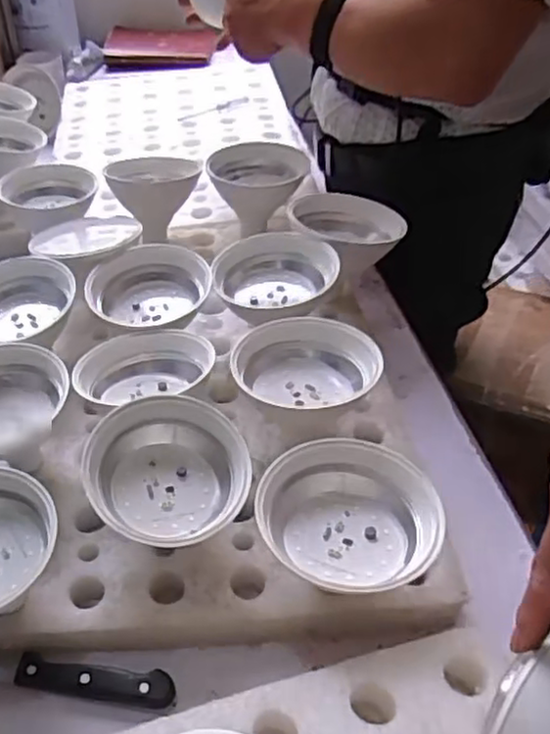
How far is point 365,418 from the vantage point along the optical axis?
24.59 inches

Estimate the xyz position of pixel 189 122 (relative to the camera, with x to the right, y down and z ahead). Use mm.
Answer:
(-141, -371, 1106)

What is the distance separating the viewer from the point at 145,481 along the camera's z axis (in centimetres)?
48.4

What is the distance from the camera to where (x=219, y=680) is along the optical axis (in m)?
0.462

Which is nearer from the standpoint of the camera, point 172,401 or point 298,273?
point 172,401

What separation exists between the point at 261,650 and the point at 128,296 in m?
0.356

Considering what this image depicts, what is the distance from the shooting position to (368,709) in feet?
1.350

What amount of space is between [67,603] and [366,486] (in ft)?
0.767

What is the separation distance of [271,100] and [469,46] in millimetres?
567

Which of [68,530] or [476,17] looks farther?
[476,17]

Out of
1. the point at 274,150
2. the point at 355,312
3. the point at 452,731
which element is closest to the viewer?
the point at 452,731

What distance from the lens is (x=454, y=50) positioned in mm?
655

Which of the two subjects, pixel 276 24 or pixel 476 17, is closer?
pixel 476 17

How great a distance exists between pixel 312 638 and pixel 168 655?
0.354 ft

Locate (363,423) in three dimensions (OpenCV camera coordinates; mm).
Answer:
(75, 54, 618)

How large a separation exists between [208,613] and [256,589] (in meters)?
0.060

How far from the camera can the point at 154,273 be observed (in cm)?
66.8

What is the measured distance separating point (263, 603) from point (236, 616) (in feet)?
0.074

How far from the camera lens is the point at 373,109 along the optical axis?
81.2 cm

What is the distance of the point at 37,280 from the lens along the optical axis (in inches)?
25.50

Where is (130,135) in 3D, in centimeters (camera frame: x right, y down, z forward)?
(-23.0, -35.1, 108.5)

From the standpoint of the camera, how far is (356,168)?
0.849 metres

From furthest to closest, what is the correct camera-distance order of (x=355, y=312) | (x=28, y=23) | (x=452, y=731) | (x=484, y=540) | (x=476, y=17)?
(x=28, y=23) → (x=355, y=312) → (x=476, y=17) → (x=484, y=540) → (x=452, y=731)
